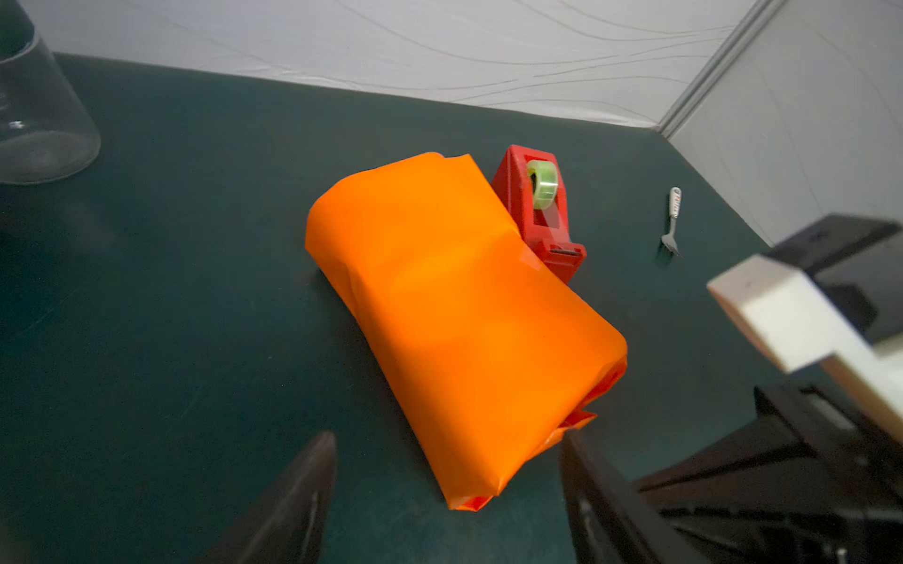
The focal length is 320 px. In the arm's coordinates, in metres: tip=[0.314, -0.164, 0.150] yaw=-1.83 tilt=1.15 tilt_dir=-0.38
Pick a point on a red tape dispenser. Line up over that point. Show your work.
Red tape dispenser: pixel (537, 215)
Going straight down, the gripper lands at: (384, 502)
Gap right in the picture ~ 0.123 m
Gap up in the picture ~ 0.225 m
Picture right, in the arm's axes = (cos(yaw), sin(yaw)) = (cos(-1.83), sin(-1.83)) = (-0.256, -0.967)
Picture up, in the arm's axes = (-sin(yaw), cos(yaw)) = (0.967, -0.256)
Move = gap right * picture right + gap up * picture up = 0.123 * (-0.256, -0.967) + 0.225 * (0.967, -0.256) = (0.186, -0.177) m
Goal = tip + move = (0.314, -0.164) + (0.186, -0.177) = (0.500, -0.341) m
Length of the move = sqrt(0.186**2 + (-0.177)**2) = 0.257 m
Lined up already (within 0.02 m)? 0.257 >= 0.02, so no
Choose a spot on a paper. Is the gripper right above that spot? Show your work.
Paper: pixel (454, 317)
Going straight down, the gripper lands at: (384, 502)
Gap right in the picture ~ 0.026 m
Gap up in the picture ~ 0.086 m
Picture right, in the arm's axes = (cos(yaw), sin(yaw)) = (cos(-1.83), sin(-1.83)) = (-0.256, -0.967)
Picture up, in the arm's axes = (-sin(yaw), cos(yaw)) = (0.967, -0.256)
Move = gap right * picture right + gap up * picture up = 0.026 * (-0.256, -0.967) + 0.086 * (0.967, -0.256) = (0.077, -0.047) m
Goal = tip + move = (0.314, -0.164) + (0.077, -0.047) = (0.391, -0.211) m
Length of the move = sqrt(0.077**2 + (-0.047)**2) = 0.090 m
Lined up (within 0.02 m)? 0.090 >= 0.02, so no
